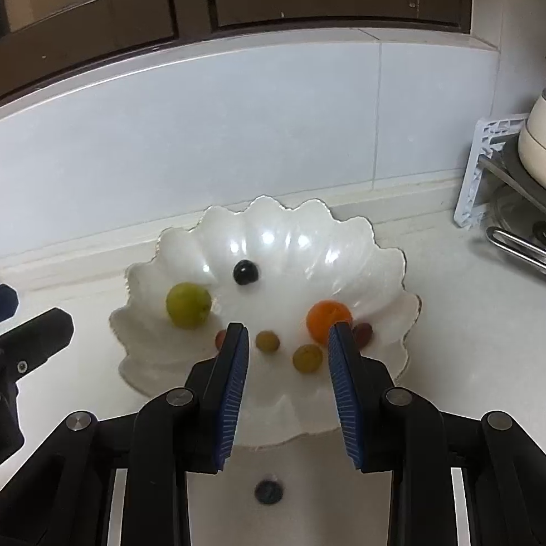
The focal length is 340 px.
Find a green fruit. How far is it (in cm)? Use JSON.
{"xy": [188, 306], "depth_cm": 32.7}
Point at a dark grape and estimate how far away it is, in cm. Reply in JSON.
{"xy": [245, 272], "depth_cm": 38.2}
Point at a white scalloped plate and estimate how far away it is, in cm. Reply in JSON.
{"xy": [372, 264], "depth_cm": 34.8}
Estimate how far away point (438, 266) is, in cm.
40.5
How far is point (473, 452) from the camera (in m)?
0.06
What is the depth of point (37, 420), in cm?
26.0
